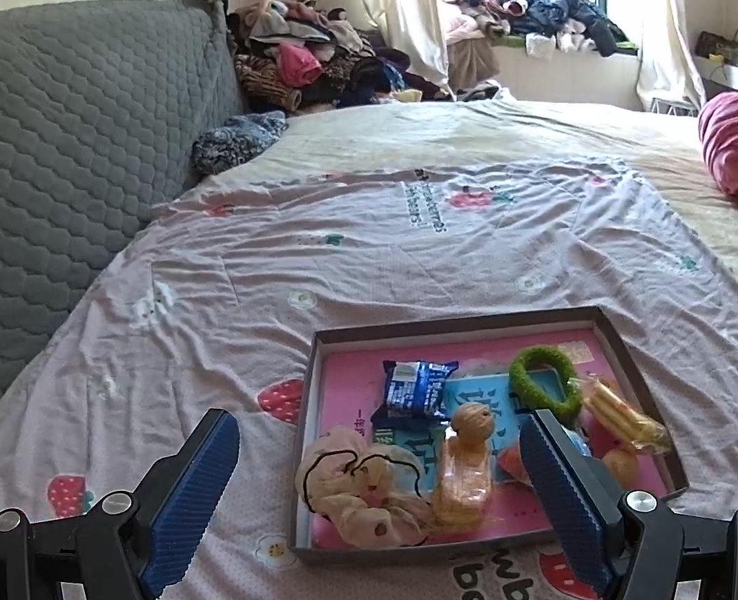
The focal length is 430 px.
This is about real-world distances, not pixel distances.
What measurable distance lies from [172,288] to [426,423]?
0.415 metres

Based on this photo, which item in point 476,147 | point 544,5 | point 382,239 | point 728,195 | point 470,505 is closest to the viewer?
point 470,505

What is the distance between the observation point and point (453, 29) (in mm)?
2108

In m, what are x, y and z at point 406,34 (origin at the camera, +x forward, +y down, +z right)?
(1.994, -1.446, 0.195)

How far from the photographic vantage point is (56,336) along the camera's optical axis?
0.504 m

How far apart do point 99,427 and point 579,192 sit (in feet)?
2.651

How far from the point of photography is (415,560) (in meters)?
0.260

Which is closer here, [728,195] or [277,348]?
[277,348]

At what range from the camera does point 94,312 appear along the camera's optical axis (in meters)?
0.528

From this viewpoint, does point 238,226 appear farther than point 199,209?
No

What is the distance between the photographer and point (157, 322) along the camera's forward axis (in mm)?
514

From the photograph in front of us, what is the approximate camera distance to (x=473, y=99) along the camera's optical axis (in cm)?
201.3

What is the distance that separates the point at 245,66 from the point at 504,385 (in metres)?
1.637

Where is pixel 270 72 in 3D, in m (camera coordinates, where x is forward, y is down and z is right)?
(1.490, -0.901, -0.397)

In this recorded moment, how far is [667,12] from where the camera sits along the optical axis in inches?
66.70

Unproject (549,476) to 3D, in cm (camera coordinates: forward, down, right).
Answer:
(9.3, 4.4, 4.5)

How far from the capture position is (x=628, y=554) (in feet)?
0.198

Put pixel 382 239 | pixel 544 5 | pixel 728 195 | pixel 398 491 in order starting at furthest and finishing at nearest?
pixel 544 5, pixel 728 195, pixel 382 239, pixel 398 491

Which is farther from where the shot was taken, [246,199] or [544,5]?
[544,5]

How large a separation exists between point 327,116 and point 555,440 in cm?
150.1

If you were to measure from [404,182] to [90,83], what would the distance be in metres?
0.726

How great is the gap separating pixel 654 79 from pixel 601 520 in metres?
3.161

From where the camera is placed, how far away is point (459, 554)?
0.258m
